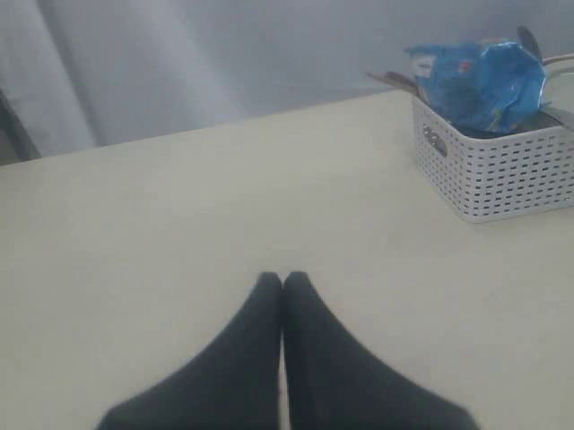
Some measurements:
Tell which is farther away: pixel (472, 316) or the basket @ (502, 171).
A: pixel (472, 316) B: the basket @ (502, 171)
B
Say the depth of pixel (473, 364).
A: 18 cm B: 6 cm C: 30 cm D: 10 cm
C
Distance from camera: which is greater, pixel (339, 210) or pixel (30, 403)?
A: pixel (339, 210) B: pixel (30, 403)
A
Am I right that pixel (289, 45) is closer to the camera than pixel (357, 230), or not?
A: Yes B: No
B
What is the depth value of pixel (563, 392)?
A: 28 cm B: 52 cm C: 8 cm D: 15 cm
A
